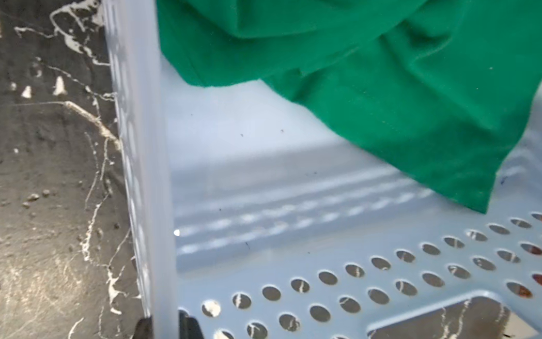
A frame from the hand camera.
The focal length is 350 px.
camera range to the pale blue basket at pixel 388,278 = 178 mm
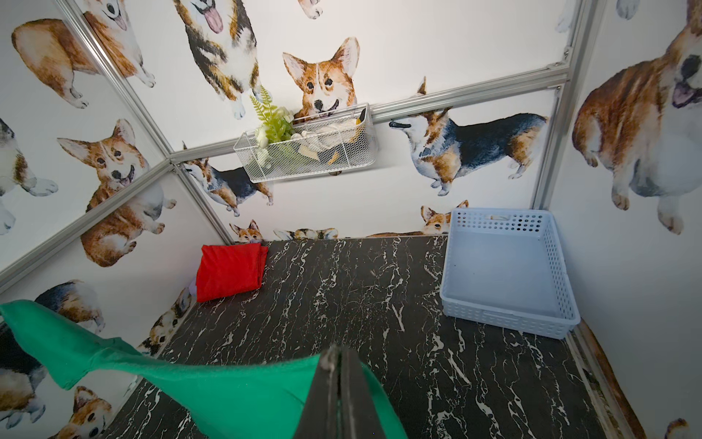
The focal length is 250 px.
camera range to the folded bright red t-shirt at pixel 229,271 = 928 mm
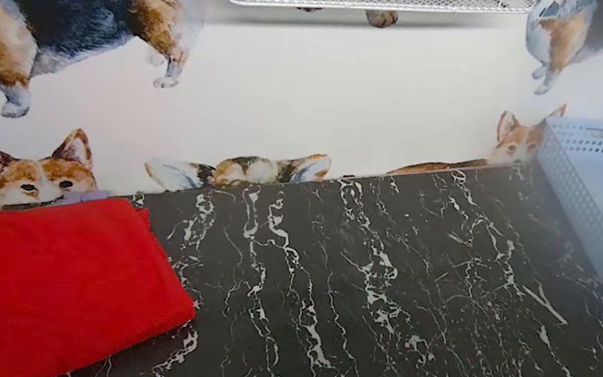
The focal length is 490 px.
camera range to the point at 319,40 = 705 mm
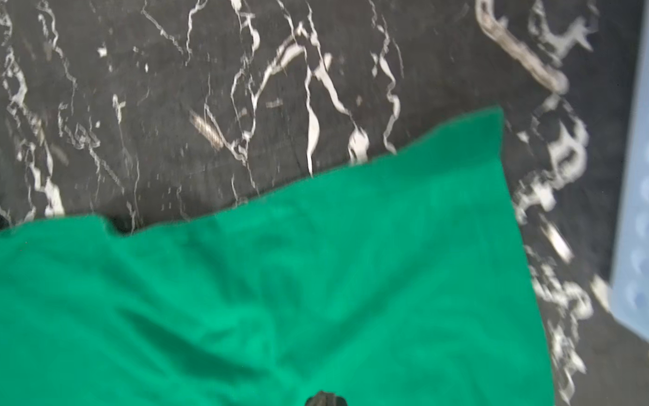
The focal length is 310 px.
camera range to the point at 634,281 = 138 mm
